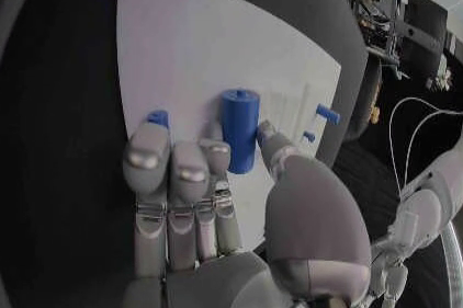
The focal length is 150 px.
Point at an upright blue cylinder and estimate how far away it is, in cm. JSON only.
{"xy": [240, 124], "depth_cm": 11.6}
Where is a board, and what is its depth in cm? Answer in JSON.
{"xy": [191, 36], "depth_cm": 8.4}
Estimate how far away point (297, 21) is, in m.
0.135
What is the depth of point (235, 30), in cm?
10.0
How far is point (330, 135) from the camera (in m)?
0.407
